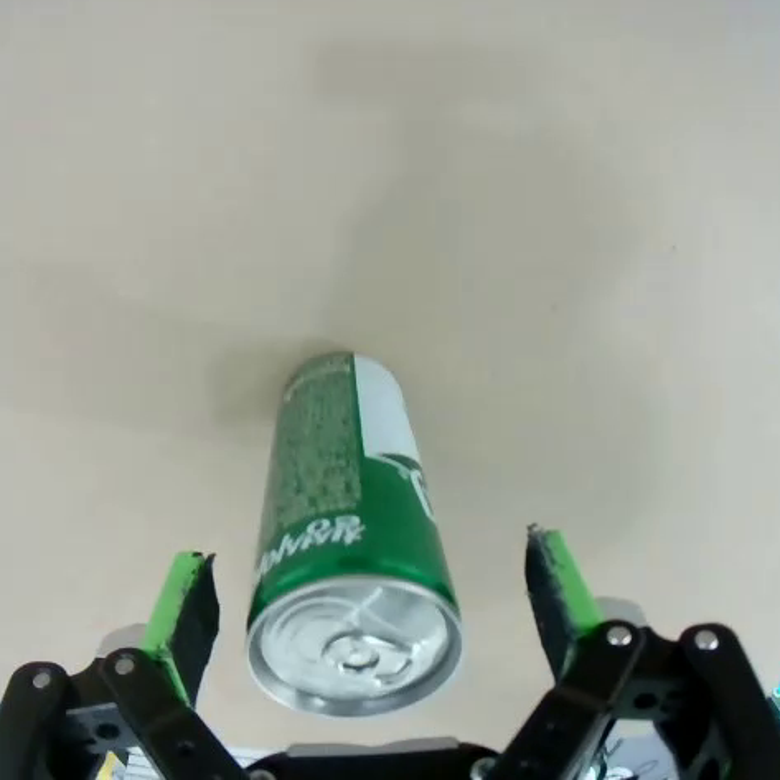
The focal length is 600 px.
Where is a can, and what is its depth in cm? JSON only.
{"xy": [355, 635], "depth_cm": 11.7}
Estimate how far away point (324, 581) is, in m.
0.113
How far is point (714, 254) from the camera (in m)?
0.237
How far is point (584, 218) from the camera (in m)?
0.226
